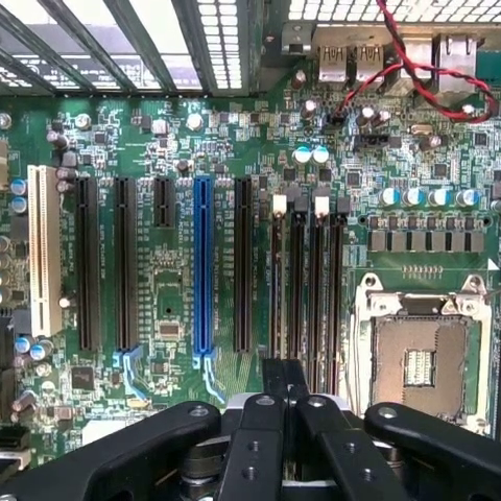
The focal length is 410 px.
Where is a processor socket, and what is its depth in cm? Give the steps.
Pixel: (420, 360)
Opposite edges: (343, 351), (489, 354)
Size in the image = √((489 − 343)² + (354 − 351)²) = 146 px
Actual size ≈ 8.0 cm
Distance from the camera = focal length × actual size ÷ size in the image = 410 × 8.0 ÷ 146 = 22.5 cm
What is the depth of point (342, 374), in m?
0.223
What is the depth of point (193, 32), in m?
0.143
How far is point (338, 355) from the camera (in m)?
0.220
